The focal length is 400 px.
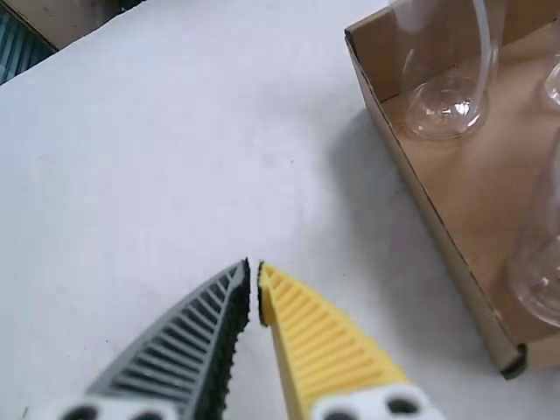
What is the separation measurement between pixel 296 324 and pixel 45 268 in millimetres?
239

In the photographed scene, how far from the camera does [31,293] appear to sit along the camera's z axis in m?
0.273

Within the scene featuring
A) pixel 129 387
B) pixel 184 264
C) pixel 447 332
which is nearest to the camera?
pixel 129 387

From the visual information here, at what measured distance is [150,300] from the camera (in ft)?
0.789

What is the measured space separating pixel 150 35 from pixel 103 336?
0.821ft

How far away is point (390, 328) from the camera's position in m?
0.183

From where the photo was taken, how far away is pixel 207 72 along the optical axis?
30.5 centimetres

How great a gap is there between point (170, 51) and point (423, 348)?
0.944 ft

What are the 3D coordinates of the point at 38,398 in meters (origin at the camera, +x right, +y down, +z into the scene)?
(-0.141, 0.117, 0.241)

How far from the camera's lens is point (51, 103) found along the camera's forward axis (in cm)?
35.6

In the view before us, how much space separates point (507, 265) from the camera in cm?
17.7

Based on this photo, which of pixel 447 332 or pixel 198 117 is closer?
pixel 447 332

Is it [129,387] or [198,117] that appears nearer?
[129,387]

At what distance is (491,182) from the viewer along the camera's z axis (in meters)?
0.194

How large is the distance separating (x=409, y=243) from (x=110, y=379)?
0.152 meters

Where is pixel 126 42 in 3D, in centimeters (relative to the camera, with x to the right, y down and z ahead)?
(-13.0, -14.4, 35.6)

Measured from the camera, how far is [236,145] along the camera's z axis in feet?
0.865

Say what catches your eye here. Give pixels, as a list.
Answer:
- cardboard box [418,188]
